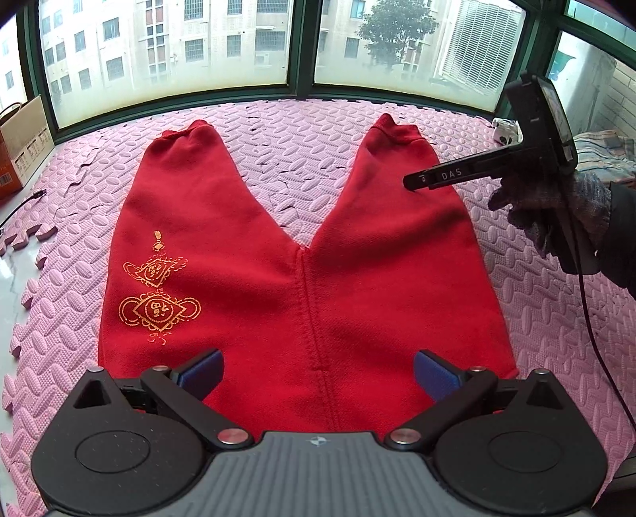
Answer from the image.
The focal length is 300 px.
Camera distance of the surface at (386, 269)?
23.1 centimeters, roughly.
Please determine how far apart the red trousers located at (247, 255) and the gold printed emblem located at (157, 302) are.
7.9 centimeters or so.
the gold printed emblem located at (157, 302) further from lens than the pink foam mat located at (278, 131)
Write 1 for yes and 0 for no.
0
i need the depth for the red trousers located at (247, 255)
22.9 centimeters, roughly.
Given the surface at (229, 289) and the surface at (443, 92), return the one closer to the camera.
The surface at (229, 289) is nearer.
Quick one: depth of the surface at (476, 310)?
Depth: 20.7 centimeters.
